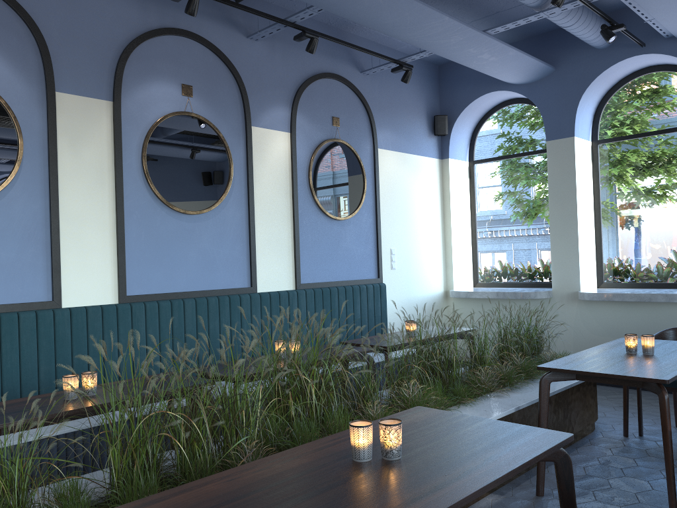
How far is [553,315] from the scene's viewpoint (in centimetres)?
658

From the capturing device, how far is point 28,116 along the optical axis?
13.2ft

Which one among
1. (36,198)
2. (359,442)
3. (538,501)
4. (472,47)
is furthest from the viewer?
(472,47)

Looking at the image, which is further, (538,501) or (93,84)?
(93,84)

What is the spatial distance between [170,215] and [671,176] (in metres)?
5.10

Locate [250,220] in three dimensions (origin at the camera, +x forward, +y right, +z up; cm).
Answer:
(531, -79, 30)

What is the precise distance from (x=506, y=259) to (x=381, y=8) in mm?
3953

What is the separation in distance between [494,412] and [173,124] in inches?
130

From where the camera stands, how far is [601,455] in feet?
13.4

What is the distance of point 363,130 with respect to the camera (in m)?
6.51

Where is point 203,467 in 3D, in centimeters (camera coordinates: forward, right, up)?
(232, -53, -84)

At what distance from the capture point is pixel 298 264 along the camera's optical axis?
571 centimetres

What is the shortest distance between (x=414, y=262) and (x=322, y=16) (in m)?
2.96

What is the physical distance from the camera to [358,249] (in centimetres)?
638

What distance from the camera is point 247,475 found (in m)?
1.82

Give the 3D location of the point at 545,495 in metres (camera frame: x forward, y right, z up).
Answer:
(3.43, 1.21, -1.41)

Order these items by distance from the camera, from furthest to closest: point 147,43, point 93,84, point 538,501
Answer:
point 147,43, point 93,84, point 538,501

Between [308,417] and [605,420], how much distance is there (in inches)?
125

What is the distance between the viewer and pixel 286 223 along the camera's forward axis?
5.65 meters

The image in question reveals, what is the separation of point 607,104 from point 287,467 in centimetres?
619

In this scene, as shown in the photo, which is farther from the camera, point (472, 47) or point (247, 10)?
point (472, 47)

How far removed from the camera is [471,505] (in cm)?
333
